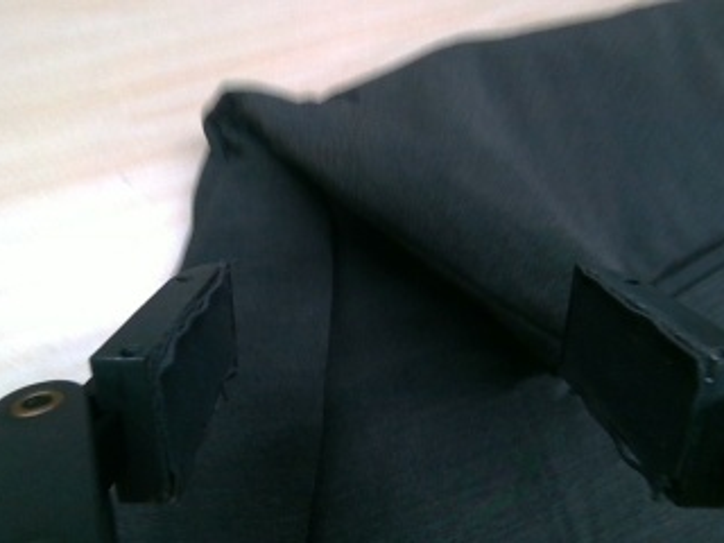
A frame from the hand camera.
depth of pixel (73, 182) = 19 cm
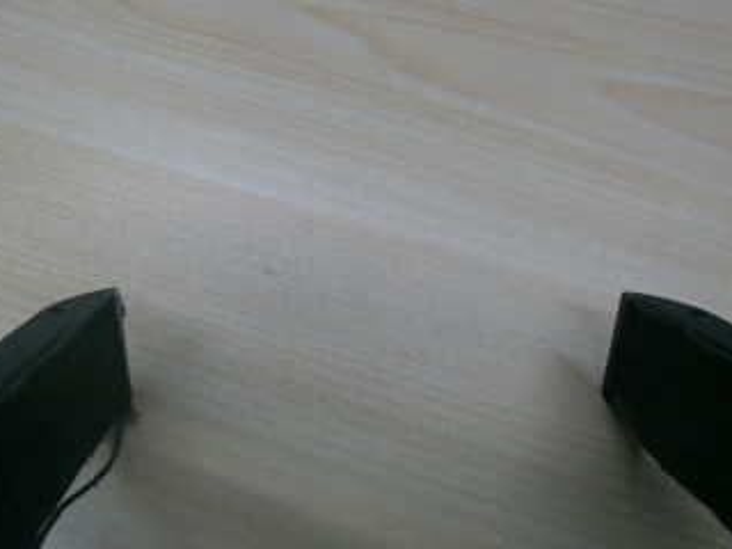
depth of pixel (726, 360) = 7 cm
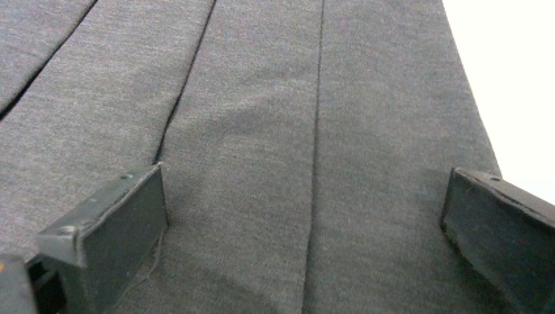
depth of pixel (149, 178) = 8 cm
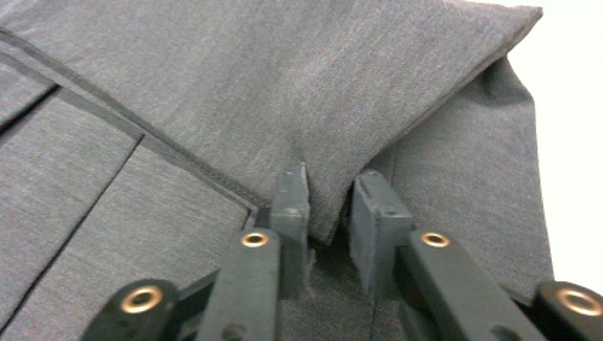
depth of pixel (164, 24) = 17 cm
